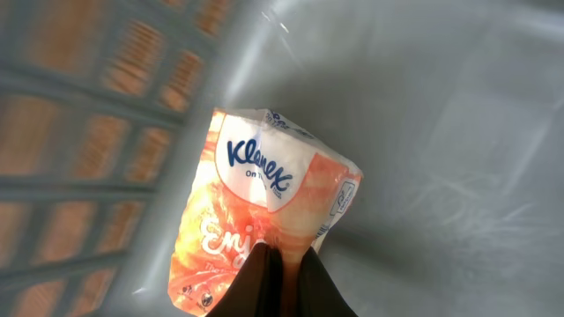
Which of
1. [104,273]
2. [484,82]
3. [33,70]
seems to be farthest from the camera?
[104,273]

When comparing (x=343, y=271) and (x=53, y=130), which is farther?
(x=343, y=271)

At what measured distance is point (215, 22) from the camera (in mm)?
132

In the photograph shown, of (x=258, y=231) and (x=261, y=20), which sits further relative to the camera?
(x=261, y=20)

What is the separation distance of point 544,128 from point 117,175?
0.166m

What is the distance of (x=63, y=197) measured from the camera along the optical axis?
0.350ft

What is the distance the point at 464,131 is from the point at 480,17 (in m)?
0.046

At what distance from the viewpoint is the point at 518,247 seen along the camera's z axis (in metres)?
0.100

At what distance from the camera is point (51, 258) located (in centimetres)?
11.2

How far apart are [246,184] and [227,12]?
9.1 centimetres

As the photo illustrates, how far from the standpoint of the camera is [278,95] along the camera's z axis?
0.453ft

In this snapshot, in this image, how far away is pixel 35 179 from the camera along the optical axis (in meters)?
0.097

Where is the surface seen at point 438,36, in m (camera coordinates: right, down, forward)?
(0.063, -0.050, 0.116)

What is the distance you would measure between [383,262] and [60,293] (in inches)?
5.43

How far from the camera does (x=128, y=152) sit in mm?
121

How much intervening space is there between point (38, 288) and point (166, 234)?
5.2 cm

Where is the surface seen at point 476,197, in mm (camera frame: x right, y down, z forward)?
(72, 14, 106)

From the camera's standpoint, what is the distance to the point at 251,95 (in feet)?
0.473

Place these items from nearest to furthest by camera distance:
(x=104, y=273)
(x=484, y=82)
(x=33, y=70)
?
(x=33, y=70) → (x=484, y=82) → (x=104, y=273)

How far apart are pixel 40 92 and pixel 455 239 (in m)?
0.153

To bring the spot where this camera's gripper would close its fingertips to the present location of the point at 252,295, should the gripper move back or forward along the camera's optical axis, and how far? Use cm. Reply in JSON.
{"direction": "back", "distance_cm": 3.3}

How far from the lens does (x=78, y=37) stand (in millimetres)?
93

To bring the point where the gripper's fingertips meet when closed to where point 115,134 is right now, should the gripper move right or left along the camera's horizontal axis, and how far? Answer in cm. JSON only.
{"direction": "left", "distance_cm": 6.6}

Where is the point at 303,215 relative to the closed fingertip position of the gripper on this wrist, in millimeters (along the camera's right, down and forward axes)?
(7, -18, -17)

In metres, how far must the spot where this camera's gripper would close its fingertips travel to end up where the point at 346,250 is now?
0.038

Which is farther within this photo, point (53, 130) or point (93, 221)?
point (93, 221)

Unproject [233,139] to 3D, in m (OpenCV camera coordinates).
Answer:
(-0.016, -0.006, 0.092)
